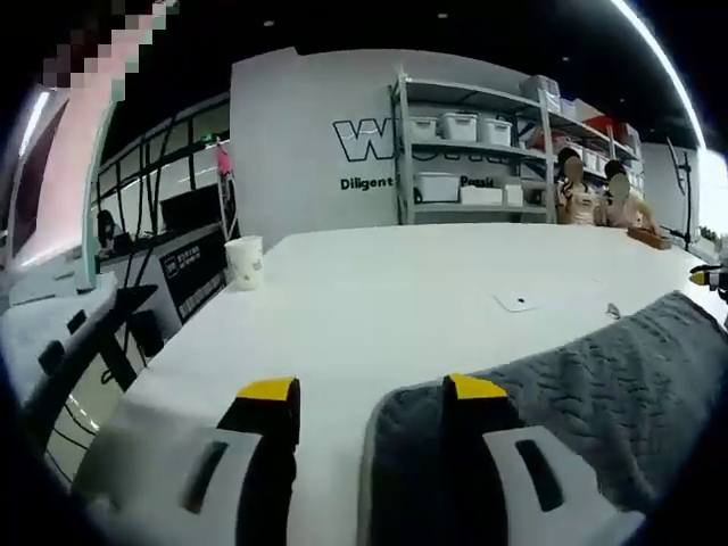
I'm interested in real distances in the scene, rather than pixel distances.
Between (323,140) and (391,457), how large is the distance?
8.389ft

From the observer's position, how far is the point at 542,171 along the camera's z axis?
2285 millimetres

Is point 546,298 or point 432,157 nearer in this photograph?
point 546,298

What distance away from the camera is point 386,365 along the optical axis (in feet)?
0.68

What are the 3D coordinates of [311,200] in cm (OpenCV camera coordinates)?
(-59.3, -74.0, 235.7)

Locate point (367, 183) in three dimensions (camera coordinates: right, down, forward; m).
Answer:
(-0.008, -0.914, 2.363)

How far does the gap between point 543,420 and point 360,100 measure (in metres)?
2.70

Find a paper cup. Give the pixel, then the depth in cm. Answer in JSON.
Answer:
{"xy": [243, 262], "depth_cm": 37.0}

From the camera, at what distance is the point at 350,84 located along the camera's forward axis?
6.400 feet

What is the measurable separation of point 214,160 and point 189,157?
49.8 centimetres

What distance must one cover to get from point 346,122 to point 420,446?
2.61 m

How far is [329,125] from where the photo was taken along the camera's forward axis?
6.923 ft

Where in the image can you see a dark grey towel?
(592, 375)

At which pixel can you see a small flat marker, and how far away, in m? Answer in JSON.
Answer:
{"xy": [518, 302], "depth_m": 0.285}

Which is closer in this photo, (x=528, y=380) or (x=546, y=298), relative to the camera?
(x=528, y=380)

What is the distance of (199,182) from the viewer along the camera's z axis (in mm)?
2602

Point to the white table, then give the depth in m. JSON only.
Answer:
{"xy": [375, 284], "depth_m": 0.380}

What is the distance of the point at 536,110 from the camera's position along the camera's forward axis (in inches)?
66.04

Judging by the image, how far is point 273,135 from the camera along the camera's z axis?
2.03 meters

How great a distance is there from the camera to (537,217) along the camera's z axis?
2.44 metres

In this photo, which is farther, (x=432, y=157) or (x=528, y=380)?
(x=432, y=157)
